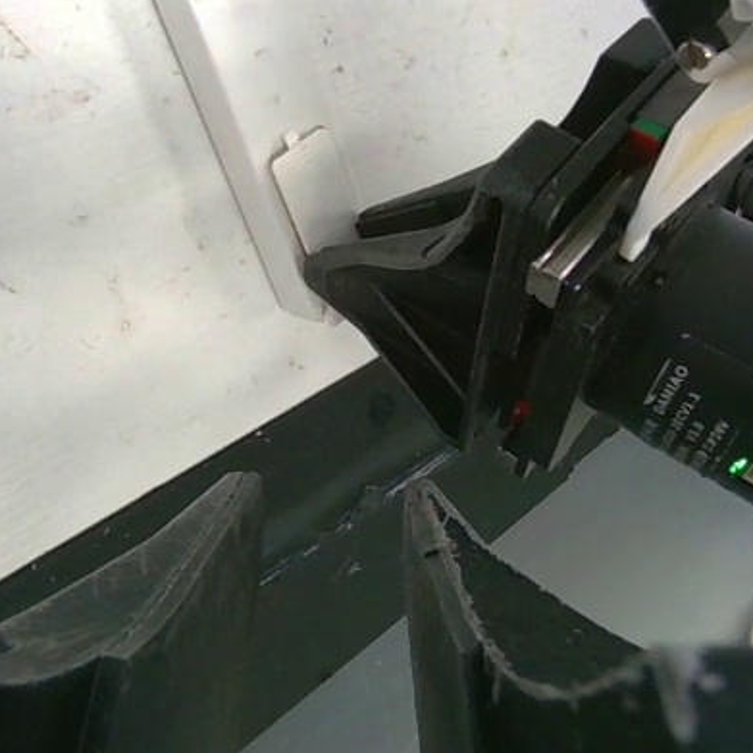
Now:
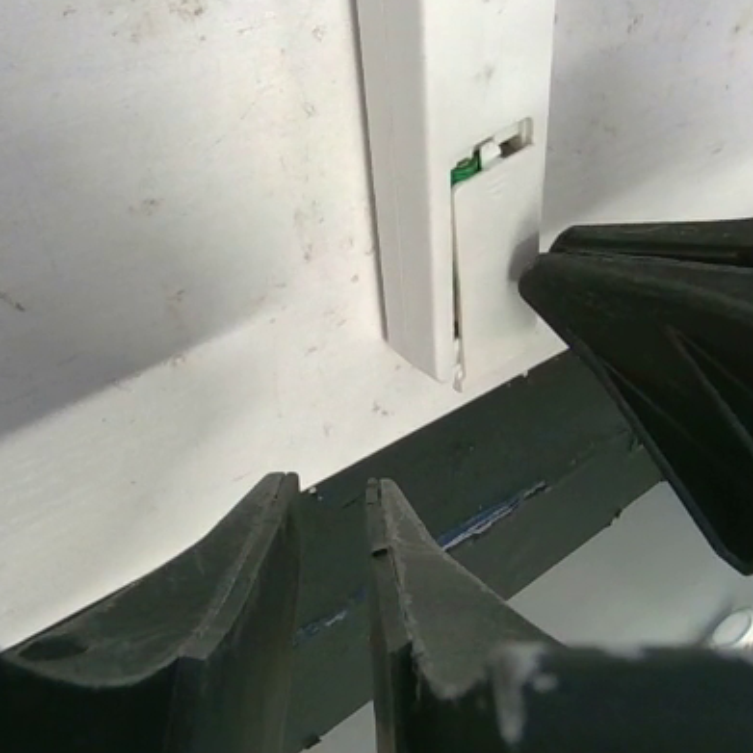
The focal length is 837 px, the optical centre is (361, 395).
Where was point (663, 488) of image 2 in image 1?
[613, 445]
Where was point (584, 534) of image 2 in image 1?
[540, 487]
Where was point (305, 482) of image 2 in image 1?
[249, 425]
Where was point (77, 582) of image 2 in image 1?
[88, 499]
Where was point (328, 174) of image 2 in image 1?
[200, 189]
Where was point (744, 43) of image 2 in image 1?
[516, 63]
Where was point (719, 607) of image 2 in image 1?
out of view
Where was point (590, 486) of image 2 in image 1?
hidden
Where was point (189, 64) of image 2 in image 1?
[88, 130]
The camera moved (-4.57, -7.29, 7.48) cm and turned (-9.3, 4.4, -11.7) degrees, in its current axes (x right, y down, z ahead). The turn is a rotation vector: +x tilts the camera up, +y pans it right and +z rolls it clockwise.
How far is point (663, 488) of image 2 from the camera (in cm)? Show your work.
In image 1: (613, 445)
Lens distortion: small
Without the rotation = (613, 445) rotated by (9.3, -4.4, 11.7) degrees = (543, 353)
Shift in y = 353 - 488 = -135 px
Pixels from centre = 353 - 395 = -42 px
Depth = (focal length * move down - pixels from centre * move ahead) / shift = (837 * (-7.29) - (-42) * 7.48) / (-135) = (-6101.73 - (-314.16)) / (-135) = -5787.57 / (-135) = 42.9 cm
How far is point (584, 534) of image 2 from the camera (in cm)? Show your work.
In image 1: (540, 487)
Lens distortion: small
Without the rotation = (540, 487) rotated by (9.3, -4.4, 11.7) degrees = (465, 379)
Shift in y = 379 - 534 = -155 px
Pixels from centre = 379 - 395 = -16 px
Depth = (focal length * move down - pixels from centre * move ahead) / shift = (837 * (-7.29) - (-16) * 7.48) / (-155) = (-6101.73 - (-119.68)) / (-155) = -5982.05 / (-155) = 38.6 cm
